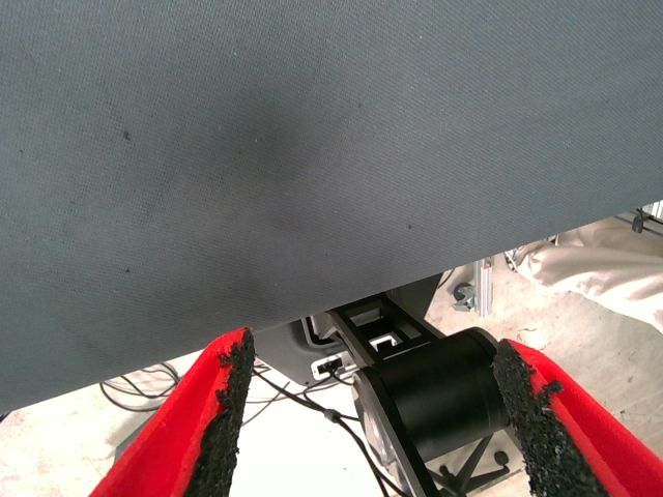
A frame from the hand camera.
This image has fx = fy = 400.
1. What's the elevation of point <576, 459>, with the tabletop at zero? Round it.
11 cm
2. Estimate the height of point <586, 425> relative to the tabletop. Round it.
10 cm
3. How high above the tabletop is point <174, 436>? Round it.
9 cm
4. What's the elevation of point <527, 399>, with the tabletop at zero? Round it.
9 cm
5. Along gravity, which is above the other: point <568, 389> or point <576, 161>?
point <568, 389>
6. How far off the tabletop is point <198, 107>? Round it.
0 cm
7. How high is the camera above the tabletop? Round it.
14 cm
